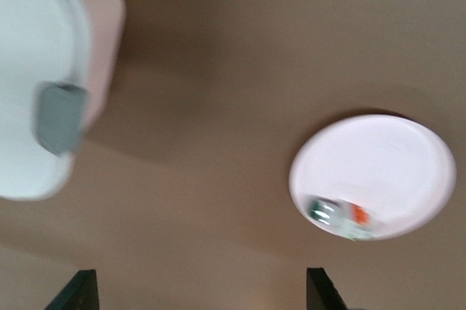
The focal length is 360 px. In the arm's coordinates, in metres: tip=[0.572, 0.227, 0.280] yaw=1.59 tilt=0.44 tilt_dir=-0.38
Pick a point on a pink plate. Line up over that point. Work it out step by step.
Pink plate: pixel (374, 176)
Spot straight below the gripper: (258, 75)
Offset right in the image ≈ 0.153 m
Offset up in the image ≈ -0.122 m
Image right, in the arm's axes = (cos(yaw), sin(yaw)) = (cos(1.59), sin(1.59)) = (-0.019, 1.000)
Image up, in the arm's axes = (-sin(yaw), cos(yaw)) = (-1.000, -0.019)
Move = offset right × image right + offset up × image up = 0.153 × (-0.019, 1.000) + (-0.122) × (-1.000, -0.019) = (0.119, 0.155) m
Goal = tip + move = (0.572, 0.227) + (0.119, 0.155) = (0.691, 0.382) m
Distance to move = √(0.119² + 0.155²) = 0.195 m
Lined up before the move (within 0.02 m)? 0.195 ≥ 0.02, so no
